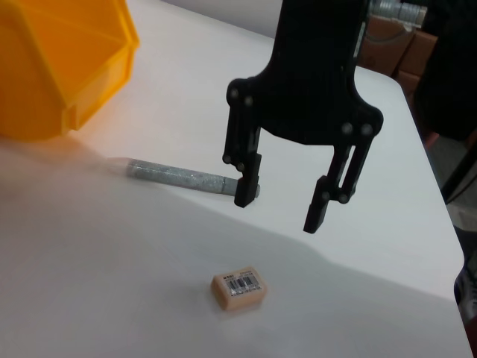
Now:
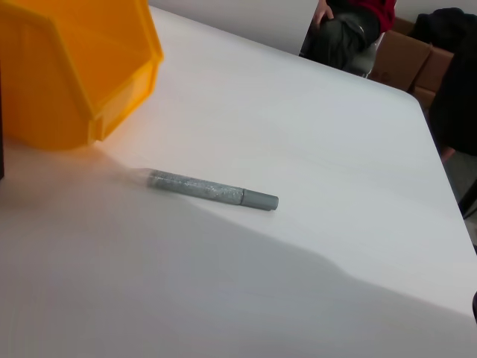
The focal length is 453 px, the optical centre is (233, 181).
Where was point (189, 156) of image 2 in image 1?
[169, 145]
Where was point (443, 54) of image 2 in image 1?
[427, 37]
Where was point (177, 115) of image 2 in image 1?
[156, 102]
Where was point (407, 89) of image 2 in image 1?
[391, 73]
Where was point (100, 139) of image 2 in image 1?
[75, 128]
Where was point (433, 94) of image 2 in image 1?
[417, 78]
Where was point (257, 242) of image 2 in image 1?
[238, 231]
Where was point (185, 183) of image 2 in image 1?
[165, 172]
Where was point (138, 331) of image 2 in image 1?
[116, 325]
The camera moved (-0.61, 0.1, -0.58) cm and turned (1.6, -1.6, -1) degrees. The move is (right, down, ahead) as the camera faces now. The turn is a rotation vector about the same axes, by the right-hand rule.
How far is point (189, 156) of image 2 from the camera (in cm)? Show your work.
Same point in image 1: (169, 145)
Lens distortion: small
Without the rotation = (169, 145) rotated by (-1.6, 1.6, 1) degrees = (182, 157)
Parallax in x = 182 - 189 = -7 px, too small to triangulate
Depth by eye: about 42.5 cm
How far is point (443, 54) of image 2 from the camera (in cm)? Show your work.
Same point in image 1: (427, 37)
Lens distortion: small
Without the rotation = (427, 37) rotated by (-1.6, 1.6, 1) degrees = (443, 53)
Parallax in y = 53 - 54 = -1 px, too small to triangulate
Depth by eye: about 232.4 cm
